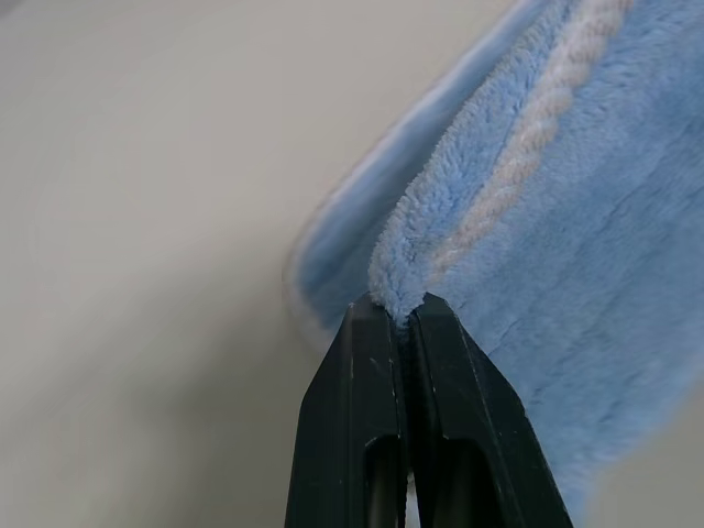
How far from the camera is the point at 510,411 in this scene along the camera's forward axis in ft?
0.209

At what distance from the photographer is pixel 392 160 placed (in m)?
0.160

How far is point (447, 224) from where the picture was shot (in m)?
0.091

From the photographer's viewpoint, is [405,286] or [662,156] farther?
[662,156]

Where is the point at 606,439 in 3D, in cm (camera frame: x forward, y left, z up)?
(10.2, -6.0, -4.1)

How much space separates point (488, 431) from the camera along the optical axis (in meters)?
0.061

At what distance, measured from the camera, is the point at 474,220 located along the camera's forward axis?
97 mm

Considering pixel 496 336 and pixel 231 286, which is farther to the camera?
pixel 231 286

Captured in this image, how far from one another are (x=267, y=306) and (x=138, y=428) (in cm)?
5.9

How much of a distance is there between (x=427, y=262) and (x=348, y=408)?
0.120 feet

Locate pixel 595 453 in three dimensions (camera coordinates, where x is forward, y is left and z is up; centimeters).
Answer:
(10.1, -5.7, -4.4)

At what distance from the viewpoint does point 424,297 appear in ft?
0.268

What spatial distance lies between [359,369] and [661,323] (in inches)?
3.43

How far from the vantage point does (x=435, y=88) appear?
0.169 m

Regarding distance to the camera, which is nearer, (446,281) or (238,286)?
(446,281)

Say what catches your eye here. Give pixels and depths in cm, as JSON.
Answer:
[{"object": "towel", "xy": [549, 221], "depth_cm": 10.9}]

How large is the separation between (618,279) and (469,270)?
44 mm

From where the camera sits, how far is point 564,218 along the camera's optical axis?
0.111 metres
